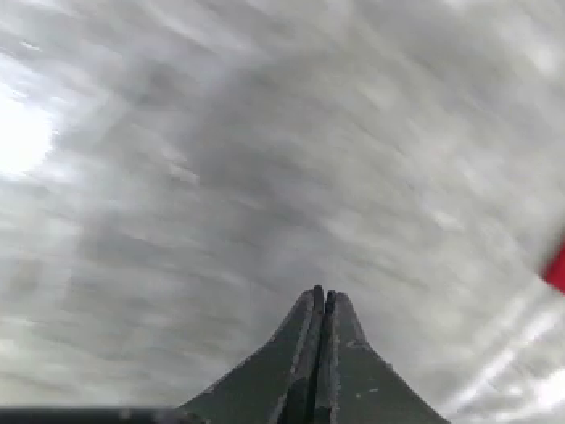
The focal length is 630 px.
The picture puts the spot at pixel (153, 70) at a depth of 0.140 m.
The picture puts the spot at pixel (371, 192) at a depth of 0.161 m.
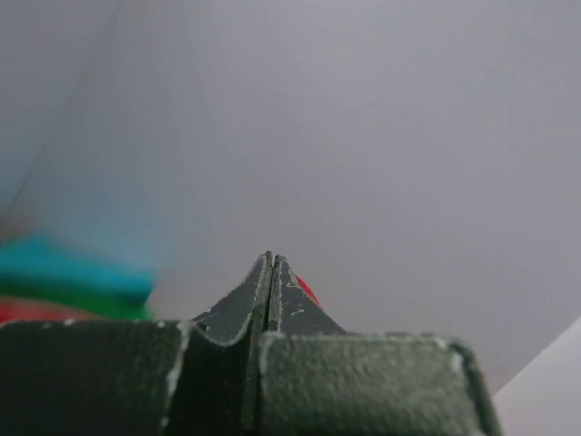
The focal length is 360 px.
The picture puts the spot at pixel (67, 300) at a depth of 0.545 m.
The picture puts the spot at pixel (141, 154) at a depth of 0.660 m.
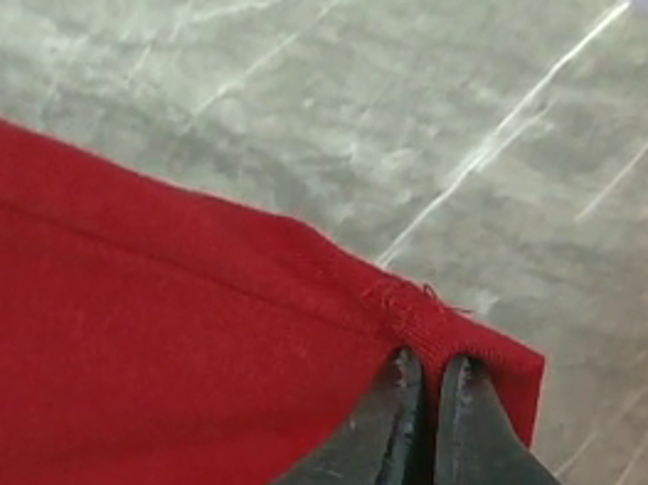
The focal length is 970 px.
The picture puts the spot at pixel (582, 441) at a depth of 0.329 m.
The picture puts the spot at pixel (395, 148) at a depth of 0.334 m.
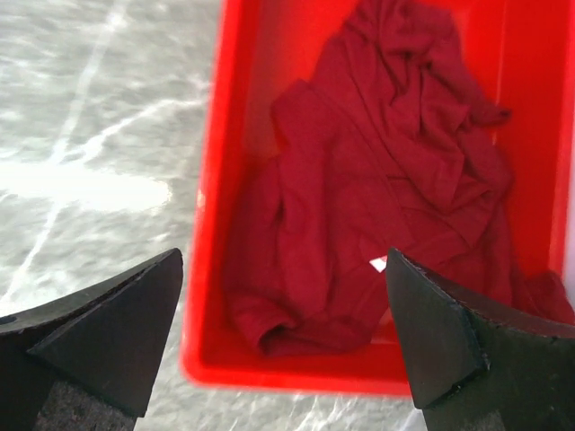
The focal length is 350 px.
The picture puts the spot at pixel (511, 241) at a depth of 0.320 m.
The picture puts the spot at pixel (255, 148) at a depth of 0.332 m.
